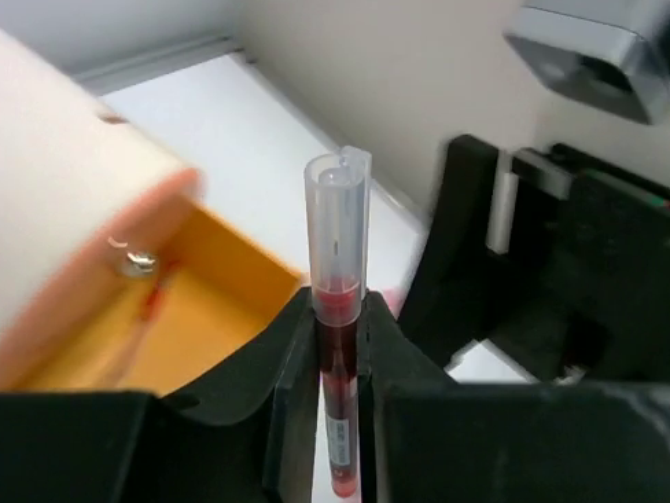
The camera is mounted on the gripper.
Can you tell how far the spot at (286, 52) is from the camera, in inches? 36.6 inches
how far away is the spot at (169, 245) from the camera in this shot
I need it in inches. 18.6 inches
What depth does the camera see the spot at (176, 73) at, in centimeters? 78.0 centimeters
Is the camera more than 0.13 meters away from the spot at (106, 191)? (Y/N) Y
